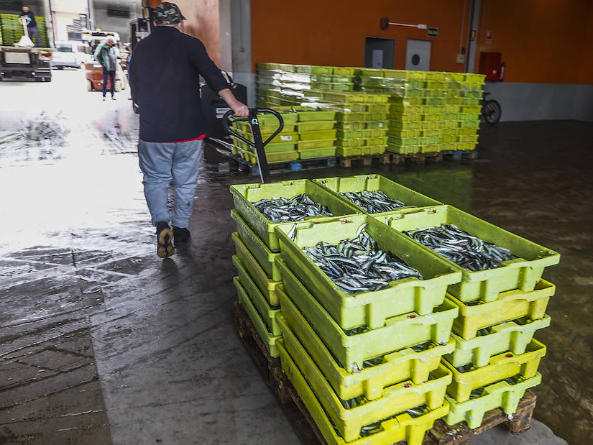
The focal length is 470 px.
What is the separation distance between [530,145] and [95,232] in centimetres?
989

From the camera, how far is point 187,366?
114 inches

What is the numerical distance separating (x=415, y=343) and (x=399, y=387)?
7.3 inches

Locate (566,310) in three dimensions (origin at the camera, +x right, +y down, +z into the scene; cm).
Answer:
(209, 68, 347)

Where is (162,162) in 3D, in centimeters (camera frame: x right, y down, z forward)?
(-119, -55, 429)

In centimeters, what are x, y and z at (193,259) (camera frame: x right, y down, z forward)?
(-93, 33, 439)

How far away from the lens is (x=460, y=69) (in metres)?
13.6

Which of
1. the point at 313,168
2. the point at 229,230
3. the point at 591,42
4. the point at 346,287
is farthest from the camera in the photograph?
the point at 591,42

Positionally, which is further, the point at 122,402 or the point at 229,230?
the point at 229,230

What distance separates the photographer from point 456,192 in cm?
659

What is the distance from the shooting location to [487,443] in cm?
226

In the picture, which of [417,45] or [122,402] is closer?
[122,402]

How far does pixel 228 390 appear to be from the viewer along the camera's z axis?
269 cm

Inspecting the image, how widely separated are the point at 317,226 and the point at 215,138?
23.4ft

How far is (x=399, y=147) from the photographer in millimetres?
8101

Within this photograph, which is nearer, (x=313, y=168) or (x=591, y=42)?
(x=313, y=168)

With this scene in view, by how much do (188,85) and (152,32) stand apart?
0.53 metres

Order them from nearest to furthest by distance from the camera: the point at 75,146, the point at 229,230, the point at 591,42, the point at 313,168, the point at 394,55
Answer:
the point at 229,230
the point at 313,168
the point at 75,146
the point at 394,55
the point at 591,42

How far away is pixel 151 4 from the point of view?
16.0 metres

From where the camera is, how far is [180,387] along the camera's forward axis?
2.72 metres

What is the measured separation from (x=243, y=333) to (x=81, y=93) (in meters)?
19.0

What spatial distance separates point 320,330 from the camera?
1.98 m

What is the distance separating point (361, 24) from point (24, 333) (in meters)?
10.8
